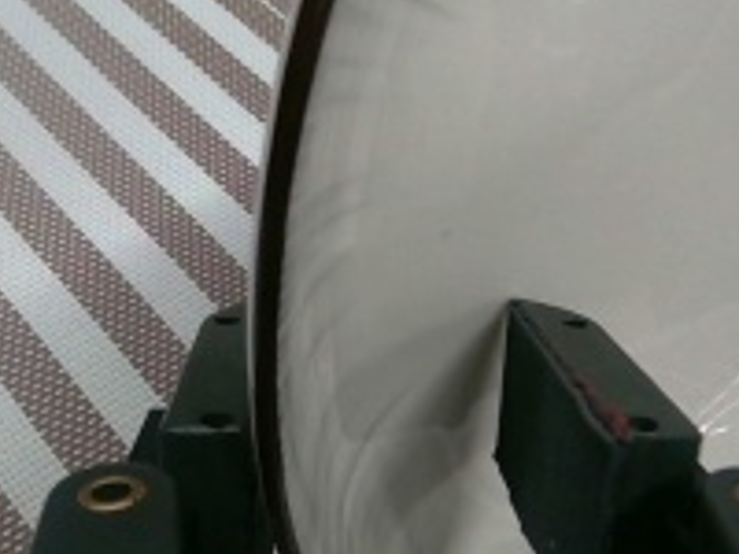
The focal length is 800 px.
Q: Point to a plate, then give the depth in millimetres.
A: x=678, y=123, 123 mm
